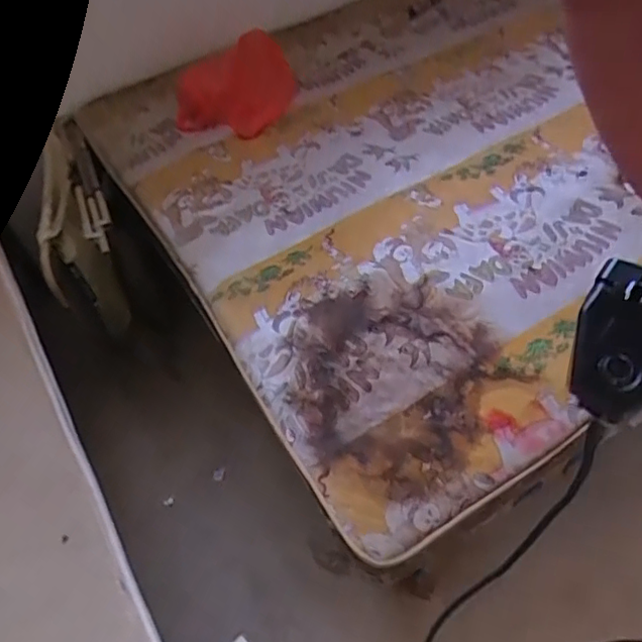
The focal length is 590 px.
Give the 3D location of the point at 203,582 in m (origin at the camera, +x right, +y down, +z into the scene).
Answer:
(-0.256, 0.569, 1.282)

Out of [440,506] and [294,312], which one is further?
[294,312]

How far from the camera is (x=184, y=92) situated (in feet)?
4.350

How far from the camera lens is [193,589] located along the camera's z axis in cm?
127.5

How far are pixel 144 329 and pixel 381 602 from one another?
86.6 centimetres

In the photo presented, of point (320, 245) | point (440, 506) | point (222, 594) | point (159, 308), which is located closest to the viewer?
point (440, 506)

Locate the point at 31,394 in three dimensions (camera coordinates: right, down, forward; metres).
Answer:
(-0.524, 0.133, 1.069)

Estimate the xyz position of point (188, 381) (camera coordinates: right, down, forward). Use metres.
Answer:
(-0.349, 0.158, 1.549)

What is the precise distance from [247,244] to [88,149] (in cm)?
52.8

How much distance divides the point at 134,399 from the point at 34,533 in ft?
2.051

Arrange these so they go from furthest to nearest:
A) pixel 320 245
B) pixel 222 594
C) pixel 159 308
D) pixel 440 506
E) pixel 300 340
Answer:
1. pixel 159 308
2. pixel 222 594
3. pixel 320 245
4. pixel 300 340
5. pixel 440 506

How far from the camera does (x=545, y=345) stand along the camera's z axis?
39.15 inches

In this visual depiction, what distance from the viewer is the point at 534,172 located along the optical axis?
117.4 cm

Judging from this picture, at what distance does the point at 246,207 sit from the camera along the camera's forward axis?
3.981 ft

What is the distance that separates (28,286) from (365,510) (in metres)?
1.169

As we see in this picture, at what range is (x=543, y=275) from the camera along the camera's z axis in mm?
1069

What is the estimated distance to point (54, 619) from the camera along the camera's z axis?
2.783 feet

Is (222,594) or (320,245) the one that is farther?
(222,594)

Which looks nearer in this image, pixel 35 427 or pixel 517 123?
pixel 35 427

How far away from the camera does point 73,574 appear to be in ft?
2.874

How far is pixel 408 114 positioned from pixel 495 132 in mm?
197

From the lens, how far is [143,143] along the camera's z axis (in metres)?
1.345

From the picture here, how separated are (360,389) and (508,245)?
411 mm
